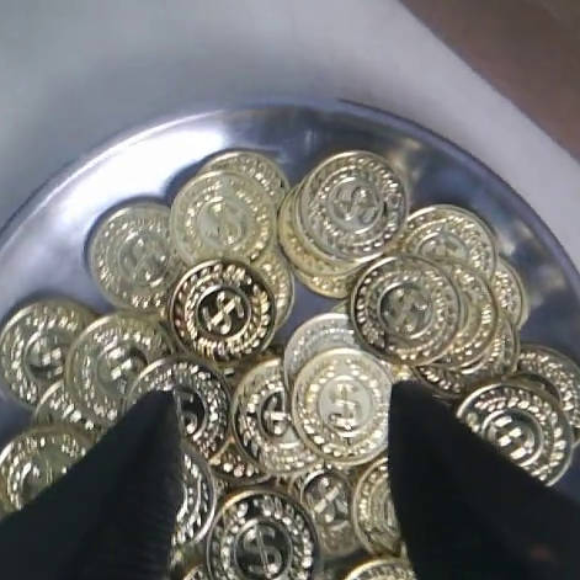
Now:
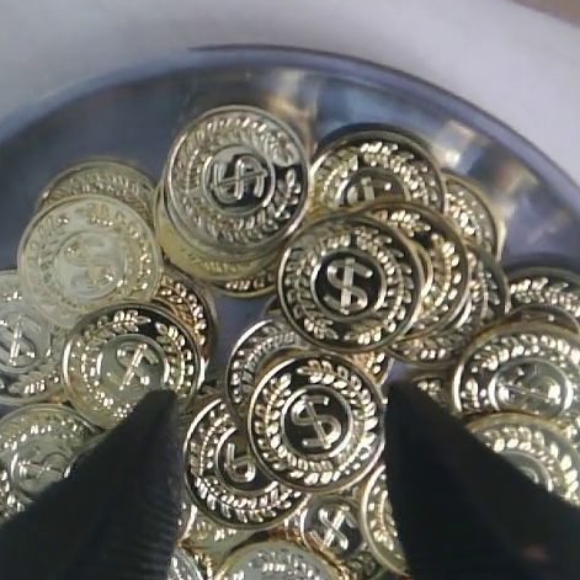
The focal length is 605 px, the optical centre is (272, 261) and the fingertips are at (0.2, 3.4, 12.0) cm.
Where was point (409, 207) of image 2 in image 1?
[468, 270]
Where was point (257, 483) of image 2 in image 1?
[285, 437]
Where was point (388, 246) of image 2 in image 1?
[445, 291]
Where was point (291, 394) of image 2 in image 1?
[333, 377]
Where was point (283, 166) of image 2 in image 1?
[390, 207]
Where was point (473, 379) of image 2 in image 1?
[473, 413]
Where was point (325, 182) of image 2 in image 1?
[414, 231]
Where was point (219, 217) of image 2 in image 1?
[331, 226]
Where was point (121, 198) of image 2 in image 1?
[264, 186]
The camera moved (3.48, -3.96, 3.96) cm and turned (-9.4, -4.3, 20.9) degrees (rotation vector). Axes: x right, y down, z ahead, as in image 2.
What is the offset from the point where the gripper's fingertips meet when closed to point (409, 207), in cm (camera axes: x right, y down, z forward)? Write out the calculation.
Same point in image 1: (468, 270)
Lens distortion: small
Corrected for the turn = (468, 270) rotated by (9.4, 4.3, -20.9) degrees = (495, 88)
Disparity in y = 88 - 207 = -119 px
Pixels from centre = 88 - 261 = -173 px
Depth = (focal length * move down - pixels from centre * move ahead) / disparity = (605 * (-3.96) - (-173) * 3.96) / (-119) = (-2395.8 - (-685.08)) / (-119) = -1710.72 / (-119) = 14.4 cm
Right of the camera = (x - centre x) * depth / focal length = (409 - 272) * 14.4 / 605 = 3.3 cm
Down from the camera = (y - centre y) * depth / focal length = (207 - 261) * 14.4 / 605 = -1.3 cm
From the fingertips = (right, down, depth) - fingertips = (3.3, -1.3, 14.4) - (0.2, 3.4, 12.0) = (3.1, -4.7, 2.4) cm
If I closed now, would that point be between the fingertips? no
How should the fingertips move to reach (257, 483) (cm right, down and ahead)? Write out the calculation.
Same point in image 1: (285, 437)
Lens distortion: small
Corrected for the turn = (285, 437) rotated by (9.4, 4.3, -20.9) degrees = (372, 313)
Disparity in y = 313 - 483 = -170 px
Pixels from centre = 313 - 261 = 52 px
Depth = (focal length * move down - pixels from centre * move ahead) / disparity = (605 * (-3.96) - 52 * 3.96) / (-170) = (-2395.8 - 205.92) / (-170) = -2601.72 / (-170) = 15.3 cm
Right of the camera = (x - centre x) * depth / focal length = (257 - 272) * 15.3 / 605 = -0.4 cm
Down from the camera = (y - centre y) * depth / focal length = (483 - 261) * 15.3 / 605 = 5.6 cm
From the fingertips = (right, down, depth) - fingertips = (-0.4, 5.6, 15.3) - (0.2, 3.4, 12.0) = (-0.6, 2.2, 3.3) cm
If I closed now, would that point be between the fingertips? no
